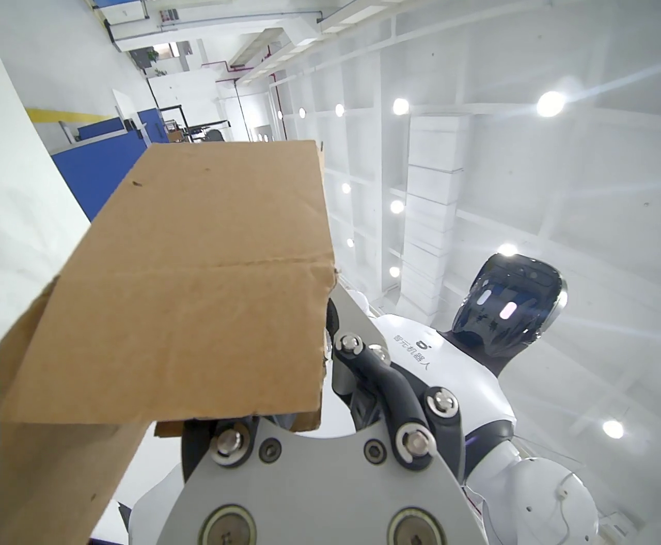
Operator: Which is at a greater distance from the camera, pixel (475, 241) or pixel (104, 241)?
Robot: Between pixel (475, 241) and pixel (104, 241), the one lying at greater depth is pixel (475, 241).
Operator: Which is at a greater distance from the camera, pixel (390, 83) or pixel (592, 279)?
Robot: Between pixel (390, 83) and pixel (592, 279), the one lying at greater depth is pixel (390, 83).
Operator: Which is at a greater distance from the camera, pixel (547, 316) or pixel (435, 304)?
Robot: Between pixel (547, 316) and pixel (435, 304), the one lying at greater depth is pixel (435, 304).
